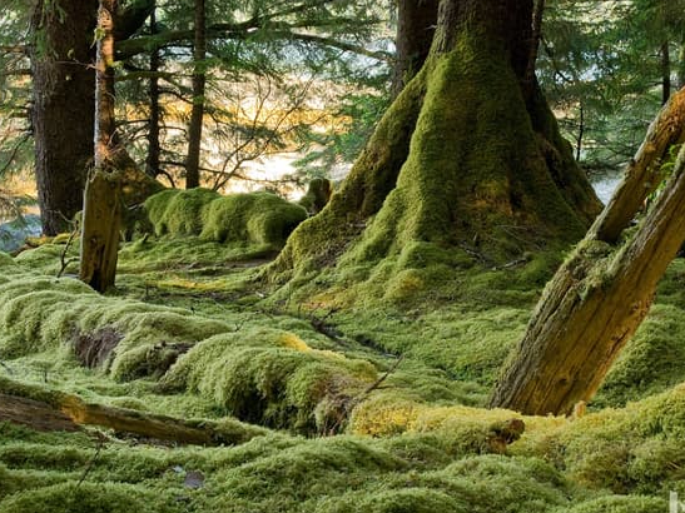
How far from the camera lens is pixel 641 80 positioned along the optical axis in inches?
631

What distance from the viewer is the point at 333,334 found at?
6449mm

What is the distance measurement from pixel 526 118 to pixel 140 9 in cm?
1028

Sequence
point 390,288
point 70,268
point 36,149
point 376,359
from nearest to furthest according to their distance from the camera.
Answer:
1. point 376,359
2. point 390,288
3. point 70,268
4. point 36,149

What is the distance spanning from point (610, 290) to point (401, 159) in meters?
5.12

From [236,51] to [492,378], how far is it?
11074 mm

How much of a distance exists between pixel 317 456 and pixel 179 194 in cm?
1082

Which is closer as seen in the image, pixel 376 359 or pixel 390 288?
pixel 376 359

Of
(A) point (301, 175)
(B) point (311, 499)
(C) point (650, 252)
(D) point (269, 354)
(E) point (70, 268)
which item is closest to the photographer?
(B) point (311, 499)

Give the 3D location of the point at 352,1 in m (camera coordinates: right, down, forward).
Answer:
(0.19, -4.67, 13.90)

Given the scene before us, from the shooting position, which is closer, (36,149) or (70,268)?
(70,268)

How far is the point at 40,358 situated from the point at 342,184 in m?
4.07

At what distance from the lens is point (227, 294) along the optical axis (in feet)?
27.6

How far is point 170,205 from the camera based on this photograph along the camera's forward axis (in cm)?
1287

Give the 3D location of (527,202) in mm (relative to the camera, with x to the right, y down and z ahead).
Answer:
(1903, -558, 7727)

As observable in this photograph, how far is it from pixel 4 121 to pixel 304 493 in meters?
15.6

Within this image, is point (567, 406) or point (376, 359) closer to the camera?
point (567, 406)

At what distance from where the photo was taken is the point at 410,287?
692cm

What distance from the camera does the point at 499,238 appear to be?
7347 mm

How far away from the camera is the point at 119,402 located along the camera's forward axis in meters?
4.17

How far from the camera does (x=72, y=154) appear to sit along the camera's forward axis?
1394 centimetres

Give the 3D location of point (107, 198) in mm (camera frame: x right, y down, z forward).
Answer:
(-2561, -634, 8288)

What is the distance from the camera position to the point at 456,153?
7.80 metres
